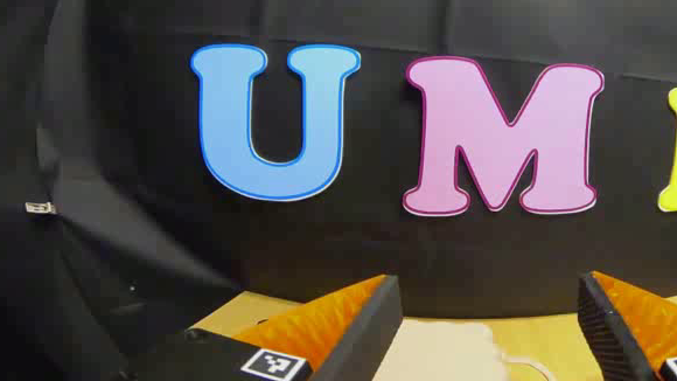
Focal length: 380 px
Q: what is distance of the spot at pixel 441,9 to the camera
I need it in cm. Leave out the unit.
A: 57.0
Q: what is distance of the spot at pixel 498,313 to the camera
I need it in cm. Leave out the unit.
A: 72.2
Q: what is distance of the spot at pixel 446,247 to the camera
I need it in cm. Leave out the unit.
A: 67.9
